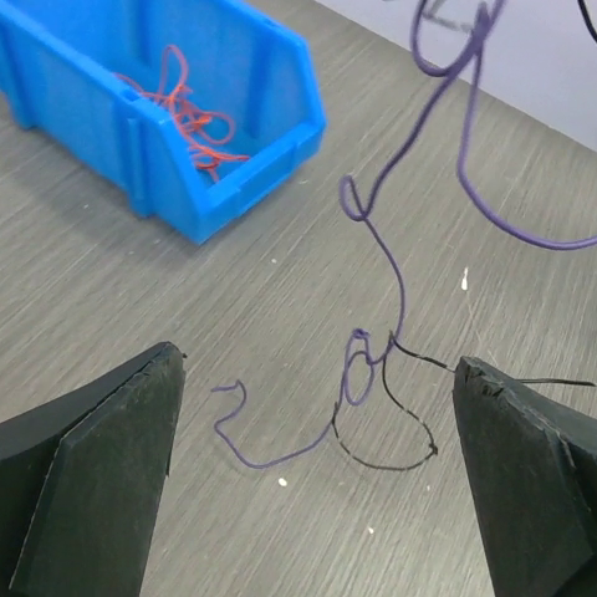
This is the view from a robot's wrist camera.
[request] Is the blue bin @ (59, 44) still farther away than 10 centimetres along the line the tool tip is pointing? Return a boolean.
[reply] True
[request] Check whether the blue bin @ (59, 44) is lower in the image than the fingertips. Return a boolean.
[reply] False.
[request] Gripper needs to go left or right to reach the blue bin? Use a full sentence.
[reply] Relative to the gripper, the blue bin is on the left.
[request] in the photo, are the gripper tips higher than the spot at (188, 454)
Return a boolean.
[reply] True.
